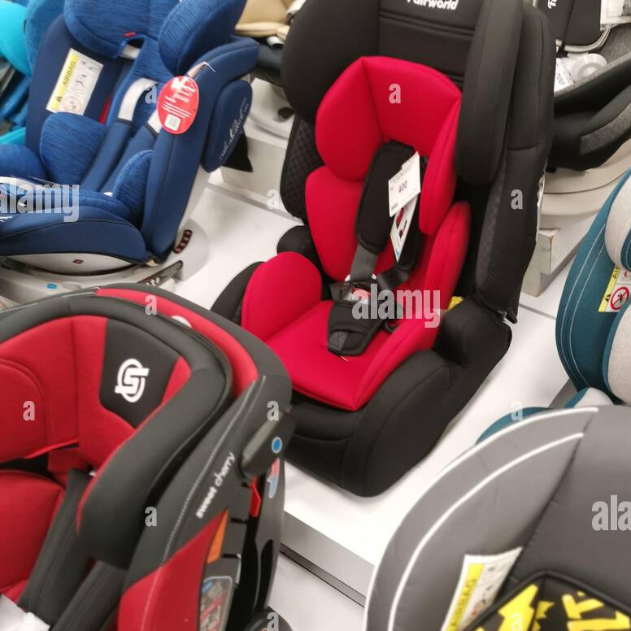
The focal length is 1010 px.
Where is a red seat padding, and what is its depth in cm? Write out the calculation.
Location: (330, 223)
Edges: (317, 399), (415, 63)
Apparent size = √((415 - 317)² + (399 - 63)²) = 350 px
True size ≈ 42.0 cm
Distance = focal length × true size / apparent size = 1010 × 42.0 / 350 = 121.2 cm
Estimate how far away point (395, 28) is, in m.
1.176
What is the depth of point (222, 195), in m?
1.687
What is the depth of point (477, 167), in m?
1.118
